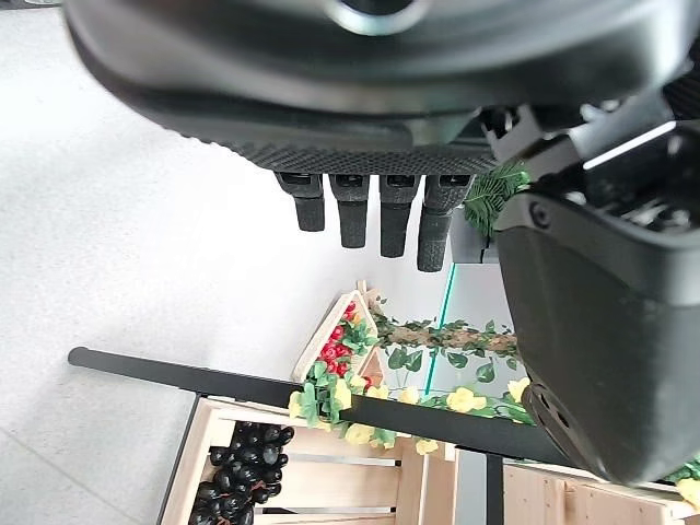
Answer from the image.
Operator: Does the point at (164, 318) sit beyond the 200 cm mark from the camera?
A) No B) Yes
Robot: A) No
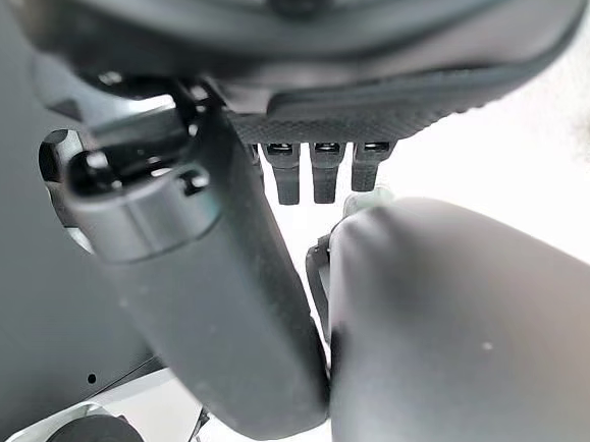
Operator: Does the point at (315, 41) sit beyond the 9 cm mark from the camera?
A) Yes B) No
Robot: B) No
